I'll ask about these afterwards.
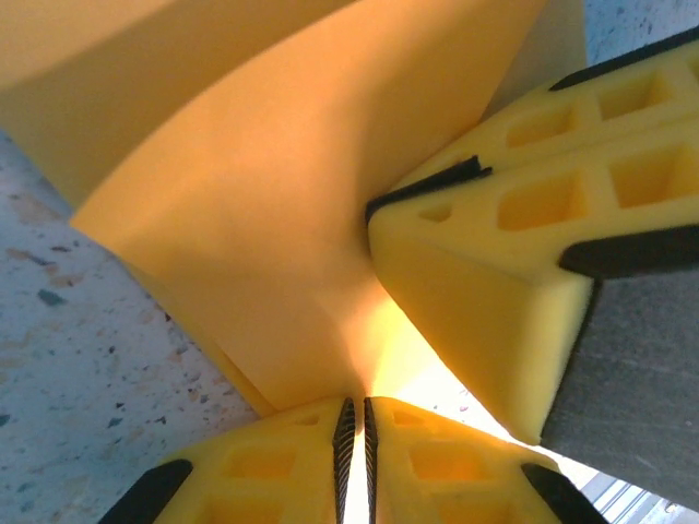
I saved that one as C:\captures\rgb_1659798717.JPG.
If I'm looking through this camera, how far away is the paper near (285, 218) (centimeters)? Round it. 7 centimetres
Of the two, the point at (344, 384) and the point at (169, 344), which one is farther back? the point at (344, 384)
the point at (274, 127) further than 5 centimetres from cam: yes
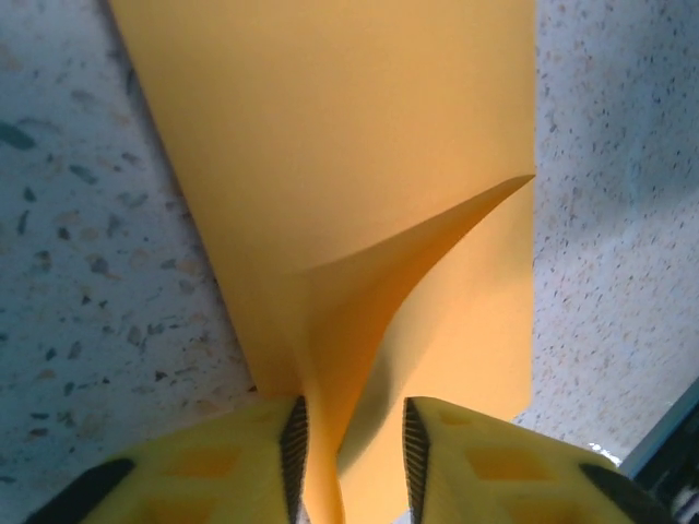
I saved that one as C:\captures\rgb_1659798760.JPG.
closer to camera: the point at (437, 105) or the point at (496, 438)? the point at (496, 438)
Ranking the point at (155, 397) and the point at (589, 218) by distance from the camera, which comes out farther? the point at (589, 218)
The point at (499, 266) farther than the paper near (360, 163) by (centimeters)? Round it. 4 centimetres
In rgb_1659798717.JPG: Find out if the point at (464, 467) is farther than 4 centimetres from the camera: yes
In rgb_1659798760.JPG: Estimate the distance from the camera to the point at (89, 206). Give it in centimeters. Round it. 7 centimetres
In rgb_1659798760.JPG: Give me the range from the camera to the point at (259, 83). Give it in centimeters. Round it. 7 centimetres
